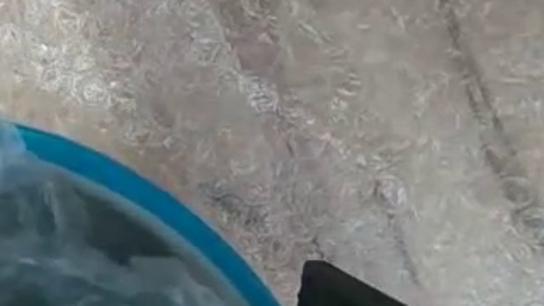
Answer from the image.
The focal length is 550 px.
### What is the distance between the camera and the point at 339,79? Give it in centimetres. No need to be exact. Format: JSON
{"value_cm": 18}

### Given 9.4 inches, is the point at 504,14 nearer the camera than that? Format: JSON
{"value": true}

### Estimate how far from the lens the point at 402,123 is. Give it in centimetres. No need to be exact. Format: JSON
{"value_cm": 18}

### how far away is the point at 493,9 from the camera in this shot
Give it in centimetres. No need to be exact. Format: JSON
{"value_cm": 19}

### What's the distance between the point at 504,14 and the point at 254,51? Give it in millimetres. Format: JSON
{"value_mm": 80}

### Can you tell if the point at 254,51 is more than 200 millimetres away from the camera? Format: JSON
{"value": false}

